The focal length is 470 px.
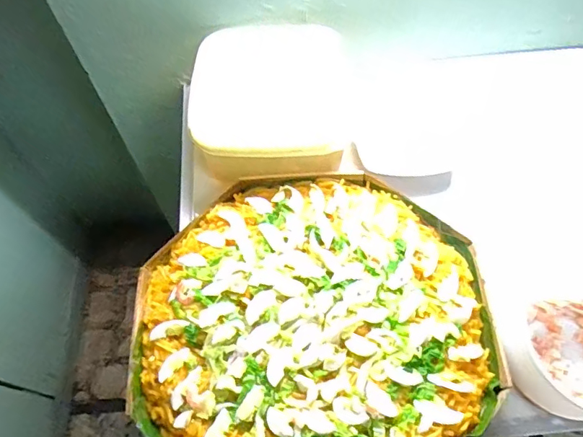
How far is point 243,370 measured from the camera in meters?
0.515

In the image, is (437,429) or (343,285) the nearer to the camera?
(437,429)

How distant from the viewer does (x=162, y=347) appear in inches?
21.11

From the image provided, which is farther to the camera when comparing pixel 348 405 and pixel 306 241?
pixel 306 241

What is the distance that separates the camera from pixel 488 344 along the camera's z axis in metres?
0.548

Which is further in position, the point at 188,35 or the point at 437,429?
the point at 188,35

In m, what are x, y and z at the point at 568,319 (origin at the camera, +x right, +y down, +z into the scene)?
(0.338, 0.124, 0.577)

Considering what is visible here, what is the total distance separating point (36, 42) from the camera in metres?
0.981

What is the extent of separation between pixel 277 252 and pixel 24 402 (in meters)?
0.826

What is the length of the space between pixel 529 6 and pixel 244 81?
460 mm

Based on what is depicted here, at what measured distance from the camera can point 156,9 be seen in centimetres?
66.5

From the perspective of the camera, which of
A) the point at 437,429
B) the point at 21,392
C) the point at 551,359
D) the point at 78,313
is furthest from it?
the point at 78,313

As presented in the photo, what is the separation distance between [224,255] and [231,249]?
1.2 cm

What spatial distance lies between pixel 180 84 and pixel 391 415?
0.572m

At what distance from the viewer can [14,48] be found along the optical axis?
93.1cm

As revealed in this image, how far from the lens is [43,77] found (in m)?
1.022

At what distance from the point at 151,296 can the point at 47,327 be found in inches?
25.96

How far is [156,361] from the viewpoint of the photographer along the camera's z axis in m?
0.533

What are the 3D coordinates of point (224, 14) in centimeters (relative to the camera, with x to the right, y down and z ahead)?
(-9.6, -29.0, 67.4)

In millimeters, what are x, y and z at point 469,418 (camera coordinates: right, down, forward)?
(189, 213, 504)

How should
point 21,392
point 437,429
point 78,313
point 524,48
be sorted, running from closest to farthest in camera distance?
point 437,429, point 524,48, point 21,392, point 78,313

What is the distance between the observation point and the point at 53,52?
1029 millimetres

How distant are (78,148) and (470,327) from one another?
3.366 ft
